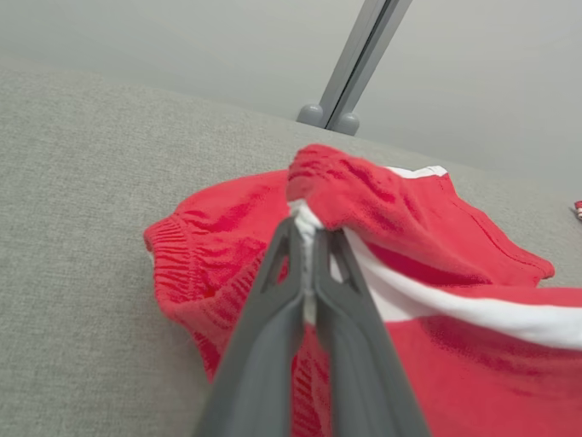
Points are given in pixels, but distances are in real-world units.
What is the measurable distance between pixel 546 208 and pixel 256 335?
47.3 centimetres

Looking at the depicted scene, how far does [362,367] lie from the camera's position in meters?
0.066

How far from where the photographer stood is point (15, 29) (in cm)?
59.2

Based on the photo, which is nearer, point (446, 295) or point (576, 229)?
point (446, 295)

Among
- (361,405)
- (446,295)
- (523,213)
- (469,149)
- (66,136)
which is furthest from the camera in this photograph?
(469,149)

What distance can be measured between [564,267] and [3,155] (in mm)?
441

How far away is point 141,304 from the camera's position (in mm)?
219

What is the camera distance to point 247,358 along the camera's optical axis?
66mm

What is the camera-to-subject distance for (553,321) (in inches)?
5.27

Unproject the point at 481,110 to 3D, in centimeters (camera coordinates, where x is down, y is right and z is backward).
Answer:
(-19.7, 34.9, -73.8)

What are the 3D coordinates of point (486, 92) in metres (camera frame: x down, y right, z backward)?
(-0.223, 0.347, -0.711)

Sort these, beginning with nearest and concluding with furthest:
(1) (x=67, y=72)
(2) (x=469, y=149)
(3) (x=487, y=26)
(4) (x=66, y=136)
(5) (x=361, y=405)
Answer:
(5) (x=361, y=405) → (4) (x=66, y=136) → (1) (x=67, y=72) → (3) (x=487, y=26) → (2) (x=469, y=149)

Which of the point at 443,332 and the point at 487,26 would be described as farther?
the point at 487,26

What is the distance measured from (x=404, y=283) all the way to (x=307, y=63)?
0.591m

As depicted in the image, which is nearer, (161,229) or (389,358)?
(389,358)

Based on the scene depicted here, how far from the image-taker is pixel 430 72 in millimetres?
678

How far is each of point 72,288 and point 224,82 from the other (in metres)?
0.514

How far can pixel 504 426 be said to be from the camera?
0.157 metres

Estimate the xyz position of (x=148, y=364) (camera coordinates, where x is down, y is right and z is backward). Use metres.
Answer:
(0.067, -0.065, -0.200)

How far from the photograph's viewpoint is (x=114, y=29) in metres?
0.600

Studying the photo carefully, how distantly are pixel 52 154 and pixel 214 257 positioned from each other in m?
0.145

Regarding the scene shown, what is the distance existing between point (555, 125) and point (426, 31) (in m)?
0.350

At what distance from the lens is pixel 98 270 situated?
22.4 centimetres
